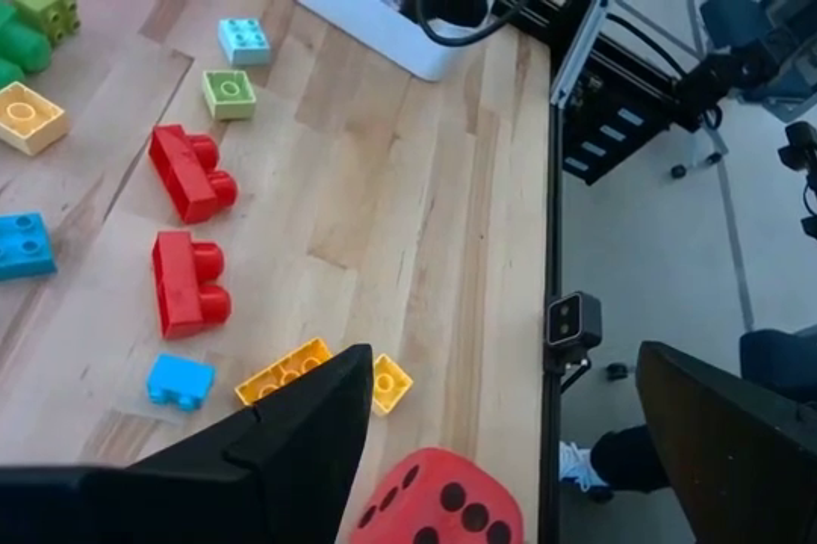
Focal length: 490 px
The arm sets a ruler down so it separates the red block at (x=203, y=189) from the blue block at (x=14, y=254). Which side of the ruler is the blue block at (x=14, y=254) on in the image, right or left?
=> left
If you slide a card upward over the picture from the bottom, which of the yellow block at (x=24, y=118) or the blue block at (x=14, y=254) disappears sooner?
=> the blue block
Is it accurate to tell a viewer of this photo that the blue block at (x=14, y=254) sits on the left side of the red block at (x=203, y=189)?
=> yes
